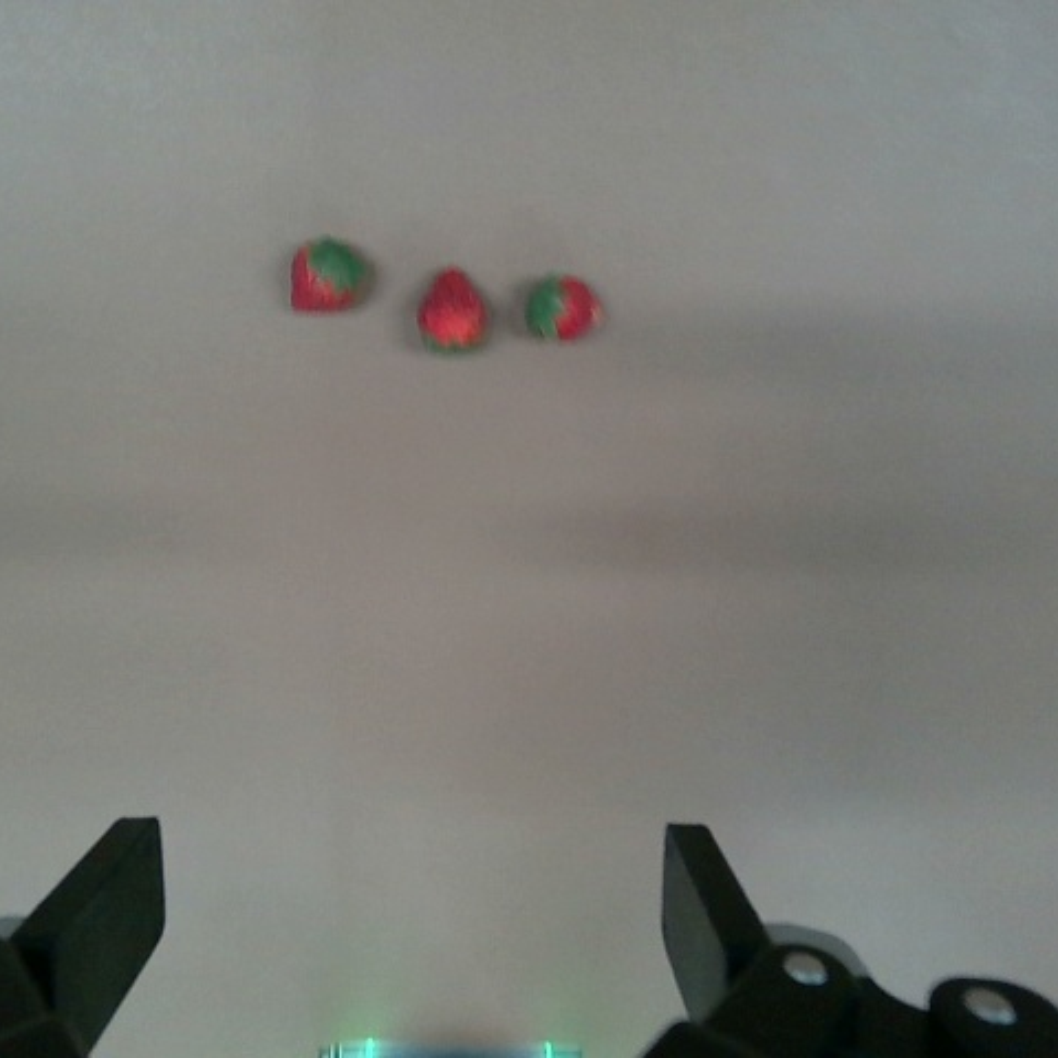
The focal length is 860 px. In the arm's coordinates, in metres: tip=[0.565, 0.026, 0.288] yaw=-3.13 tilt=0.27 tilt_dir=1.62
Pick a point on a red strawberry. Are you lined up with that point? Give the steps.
Red strawberry: at (455, 309)
Where the gripper would land: (443, 432)
Gap right in the image ≈ 0.008 m
Gap up in the image ≈ 0.065 m
Image right, in the arm's axes = (cos(yaw), sin(yaw)) = (cos(-3.13), sin(-3.13)) = (-1.000, -0.012)
Image up, in the arm's axes = (-sin(yaw), cos(yaw)) = (0.012, -1.000)
Move = gap right * image right + gap up * image up = 0.008 * (-1.000, -0.012) + 0.065 * (0.012, -1.000) = (-0.007, -0.065) m
New position = tip + move = (0.565, 0.026) + (-0.007, -0.065) = (0.558, -0.039) m
Length of the move = sqrt((-0.007)^2 + (-0.065)^2) = 0.065 m
Lined up (within 0.02 m)? 0.065 >= 0.02, so no
